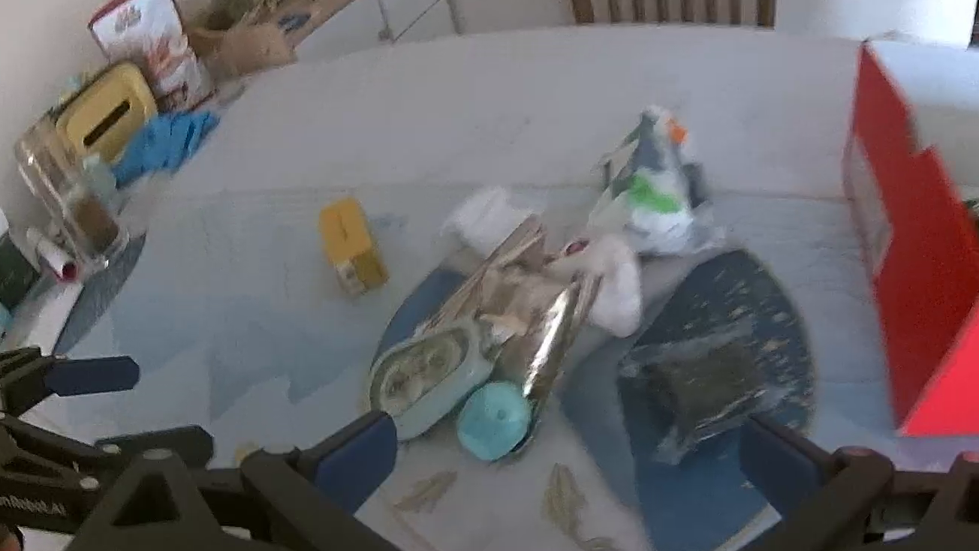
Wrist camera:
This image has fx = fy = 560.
Is the teal ball more than 0.6 inches in width?
Options: Yes | No
Yes
Distance of the oval green tin from the lens?
Options: 6 inches | 34 inches | 19 inches | 11 inches
11 inches
For this photo, is the yellow box or the teal ball closer to the camera?
Options: the yellow box | the teal ball
the teal ball
